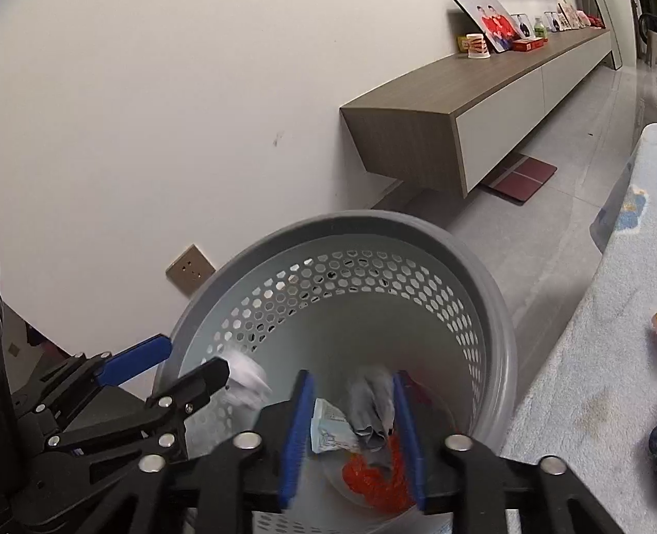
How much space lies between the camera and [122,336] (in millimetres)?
604

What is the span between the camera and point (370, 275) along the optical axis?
0.294m

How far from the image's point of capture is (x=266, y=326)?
32.0 centimetres

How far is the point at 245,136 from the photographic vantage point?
0.626m

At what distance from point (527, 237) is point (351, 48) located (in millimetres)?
666

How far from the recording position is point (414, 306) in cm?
28.2

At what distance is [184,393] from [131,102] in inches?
23.21

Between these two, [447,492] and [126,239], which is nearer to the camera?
[447,492]

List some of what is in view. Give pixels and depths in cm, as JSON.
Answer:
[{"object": "pale blue cloth", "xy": [617, 336], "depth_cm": 12.5}, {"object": "grey wrapper", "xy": [371, 414], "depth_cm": 34.5}]

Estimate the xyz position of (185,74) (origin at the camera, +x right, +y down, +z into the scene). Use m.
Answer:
(-0.286, -0.390, 0.497)

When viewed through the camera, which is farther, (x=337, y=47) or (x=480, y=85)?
(x=337, y=47)

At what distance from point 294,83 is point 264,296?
555 millimetres

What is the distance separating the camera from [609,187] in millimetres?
709

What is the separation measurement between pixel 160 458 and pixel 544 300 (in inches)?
29.47

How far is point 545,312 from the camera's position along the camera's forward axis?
573mm

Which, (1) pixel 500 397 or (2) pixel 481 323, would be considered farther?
(2) pixel 481 323

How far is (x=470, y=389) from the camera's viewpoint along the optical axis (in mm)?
211

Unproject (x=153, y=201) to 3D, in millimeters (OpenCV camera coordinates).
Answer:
(-353, -141, 563)
